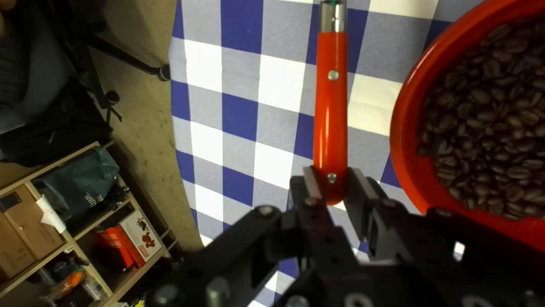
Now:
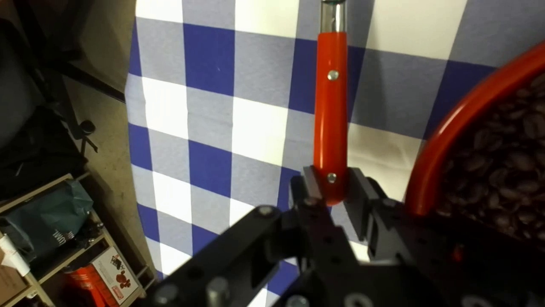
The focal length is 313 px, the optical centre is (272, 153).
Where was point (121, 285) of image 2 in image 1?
[147, 245]
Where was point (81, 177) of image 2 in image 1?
[107, 145]
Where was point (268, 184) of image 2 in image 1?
[287, 128]
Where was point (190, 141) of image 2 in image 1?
[223, 94]
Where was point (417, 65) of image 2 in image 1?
[408, 24]
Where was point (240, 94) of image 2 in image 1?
[266, 52]
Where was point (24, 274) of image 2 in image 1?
[61, 231]
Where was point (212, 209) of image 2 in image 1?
[240, 152]
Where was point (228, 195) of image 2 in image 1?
[254, 139]
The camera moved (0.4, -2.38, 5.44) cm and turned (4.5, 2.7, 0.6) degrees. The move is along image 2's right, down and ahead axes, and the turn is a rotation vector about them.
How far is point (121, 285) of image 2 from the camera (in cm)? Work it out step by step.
In image 1: (147, 245)
Lens distortion: small
With the camera's turn undone = (147, 245) rotated by (-4.5, -2.7, -0.6) degrees = (127, 276)
Parallax in y = 276 - 285 = -9 px, too small to triangulate
Depth ≈ 168.9 cm
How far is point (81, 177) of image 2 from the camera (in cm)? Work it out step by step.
In image 1: (107, 145)
Lens distortion: small
With the camera's turn undone = (107, 145) rotated by (-4.5, -2.7, -0.6) degrees = (87, 172)
Parallax in x = 87 - 81 = 6 px, too small to triangulate
Depth ≈ 156.7 cm
